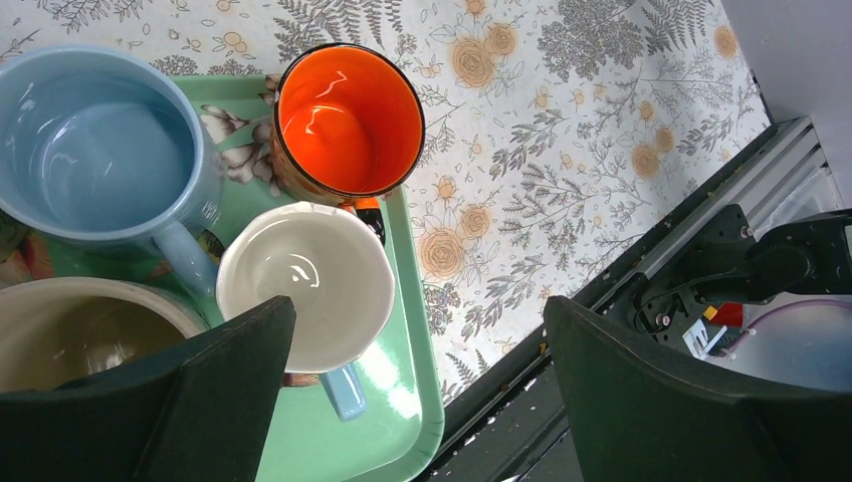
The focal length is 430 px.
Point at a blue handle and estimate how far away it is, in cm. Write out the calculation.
Pixel: (342, 384)
Edge pixels: (329, 399), (361, 387)
Size in the image = √((361 - 329)² + (399 - 387)²) = 34 px
Real size ≈ 1.7 cm
Depth = focal length × real size / size in the image = 430 × 1.7 / 34 = 21.5 cm
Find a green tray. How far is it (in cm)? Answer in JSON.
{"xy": [374, 449], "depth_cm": 32.7}
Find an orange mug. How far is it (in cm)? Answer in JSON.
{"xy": [347, 123], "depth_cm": 32.5}
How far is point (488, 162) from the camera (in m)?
0.38
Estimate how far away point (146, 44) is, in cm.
28.5
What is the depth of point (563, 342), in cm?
13.1
